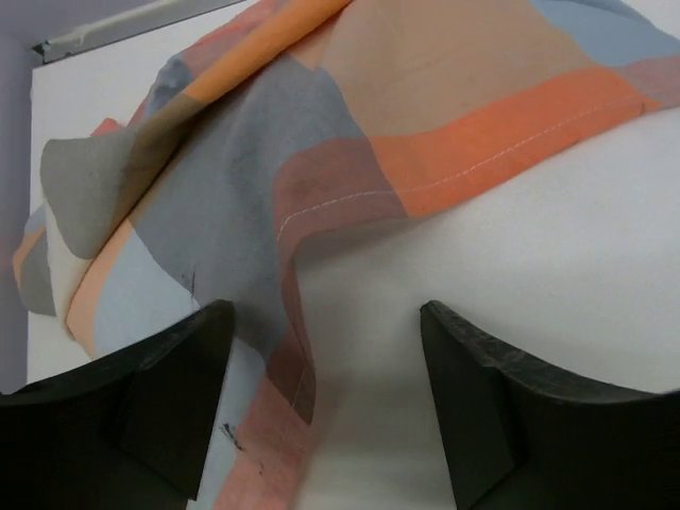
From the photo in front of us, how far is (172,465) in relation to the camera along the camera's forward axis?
0.097 meters

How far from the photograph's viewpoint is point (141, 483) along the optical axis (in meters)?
0.084

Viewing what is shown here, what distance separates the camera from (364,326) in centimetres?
15.4

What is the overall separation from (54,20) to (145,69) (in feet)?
0.450

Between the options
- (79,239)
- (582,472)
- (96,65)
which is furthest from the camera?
(96,65)

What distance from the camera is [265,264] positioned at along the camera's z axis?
153mm

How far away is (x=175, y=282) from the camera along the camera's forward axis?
17.5 cm

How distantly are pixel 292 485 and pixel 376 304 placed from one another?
0.252 ft

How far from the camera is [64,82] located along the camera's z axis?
451 mm

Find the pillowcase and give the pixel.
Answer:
(319,159)

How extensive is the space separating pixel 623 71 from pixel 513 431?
0.433 feet

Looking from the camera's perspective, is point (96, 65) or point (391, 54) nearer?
point (391, 54)

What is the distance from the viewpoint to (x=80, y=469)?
65mm

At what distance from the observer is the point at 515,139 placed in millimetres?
141

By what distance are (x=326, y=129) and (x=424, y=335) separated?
0.257ft

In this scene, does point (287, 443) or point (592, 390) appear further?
point (287, 443)

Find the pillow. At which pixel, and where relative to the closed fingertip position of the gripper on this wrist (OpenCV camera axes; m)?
[436, 90], offset (0.038, -0.075, 0.000)

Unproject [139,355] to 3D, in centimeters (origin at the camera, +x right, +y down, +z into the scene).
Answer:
(-4.6, 2.2, 9.2)

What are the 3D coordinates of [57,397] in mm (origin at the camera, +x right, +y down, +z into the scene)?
(-43, 21, 61)
